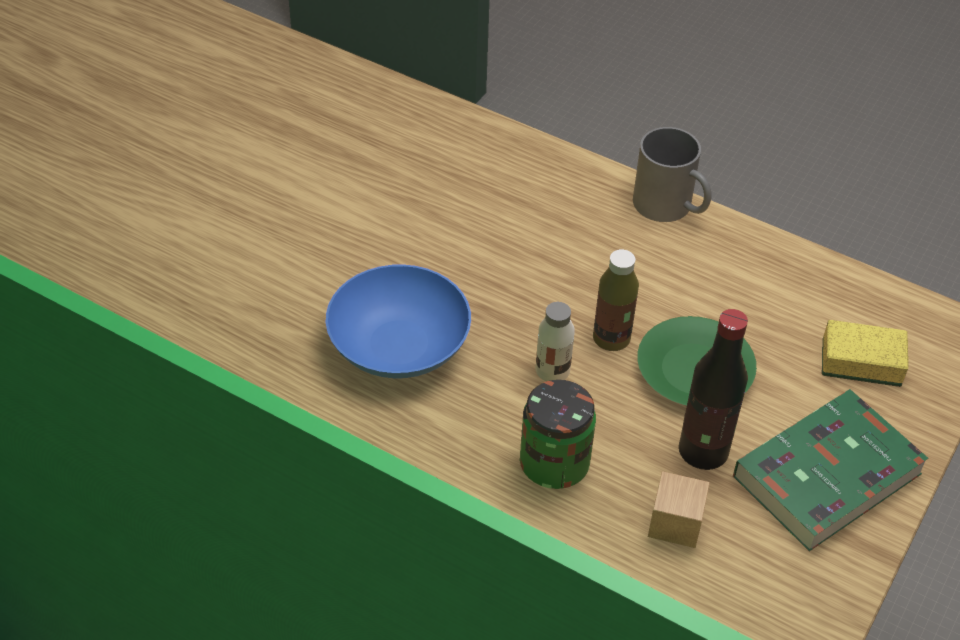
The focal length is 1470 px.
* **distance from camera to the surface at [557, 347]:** 1.75 m
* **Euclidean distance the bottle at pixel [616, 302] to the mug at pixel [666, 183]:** 0.25 m
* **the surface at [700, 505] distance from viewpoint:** 1.62 m
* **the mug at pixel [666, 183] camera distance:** 1.94 m
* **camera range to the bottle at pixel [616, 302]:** 1.77 m
